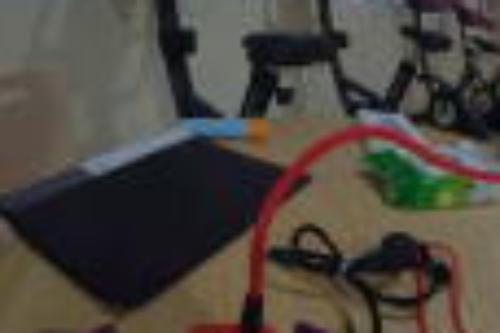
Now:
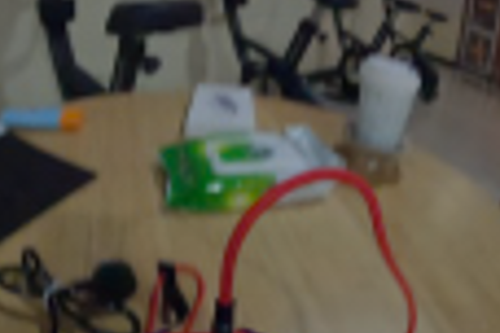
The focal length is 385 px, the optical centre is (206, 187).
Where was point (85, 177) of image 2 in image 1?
[303, 178]
